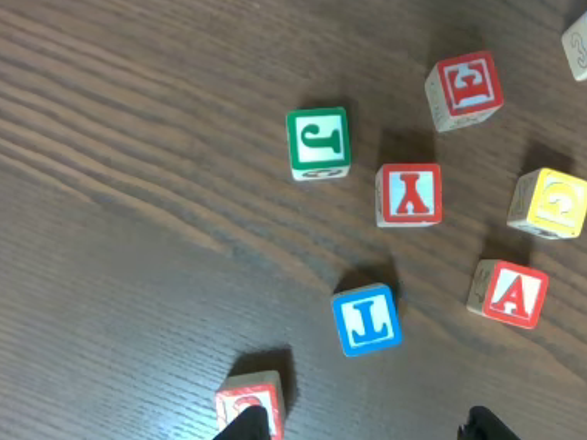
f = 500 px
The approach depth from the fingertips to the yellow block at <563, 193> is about 7.0 inches.
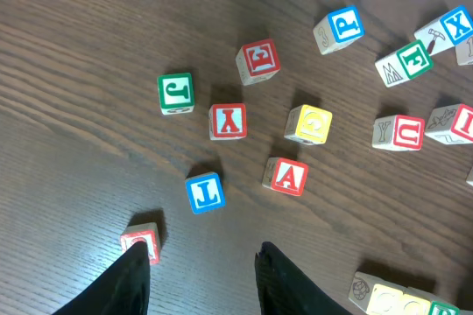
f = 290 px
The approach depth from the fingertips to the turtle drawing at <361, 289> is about 4.8 inches.
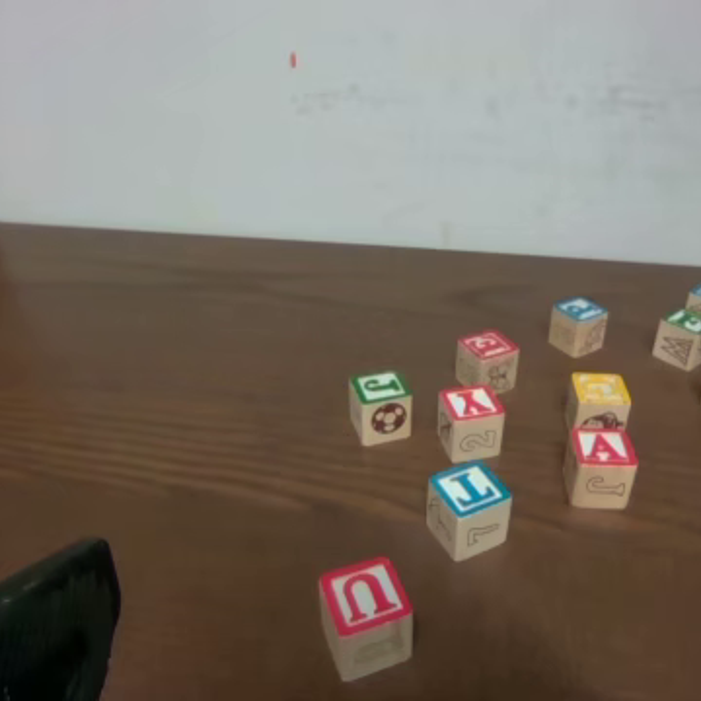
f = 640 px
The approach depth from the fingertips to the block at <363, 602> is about 4.2 inches.
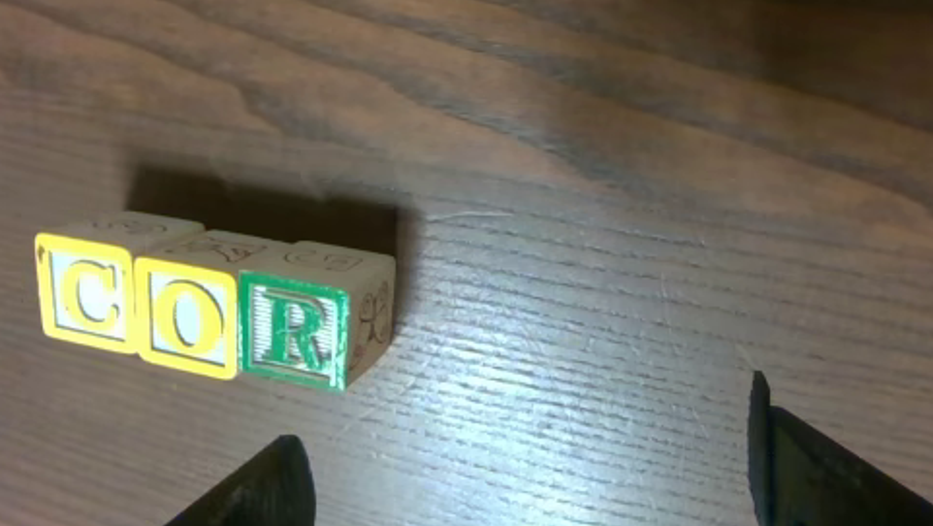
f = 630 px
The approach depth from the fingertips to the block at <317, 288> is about 2.4 inches.
